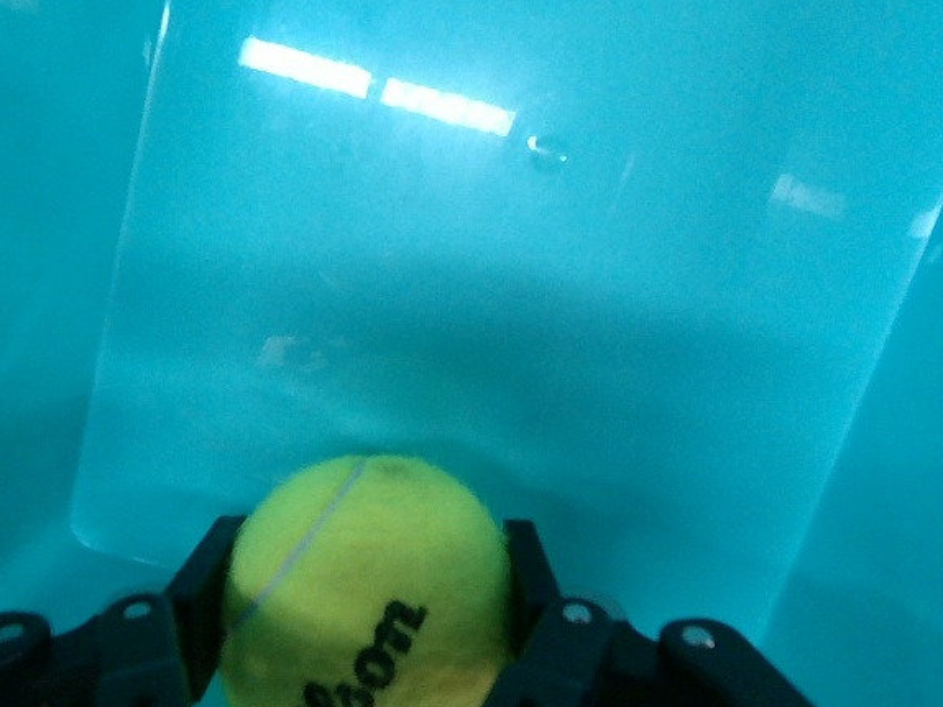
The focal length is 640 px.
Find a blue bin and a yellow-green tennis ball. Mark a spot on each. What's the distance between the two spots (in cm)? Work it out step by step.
Blue bin: pixel (551, 209), depth ≈ 17.6 cm
Yellow-green tennis ball: pixel (372, 577), depth ≈ 12.9 cm
Gap in the image plane ≈ 9.4 cm
Depth gap = 17.6 − 12.9 = 4.7 cm
Distance = √(gap in the image plane² + depth gap²) = √(9.4² + 4.7²) = 10.5 cm
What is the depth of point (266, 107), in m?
0.168
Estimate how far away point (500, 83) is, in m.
0.170
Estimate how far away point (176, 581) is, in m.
0.126
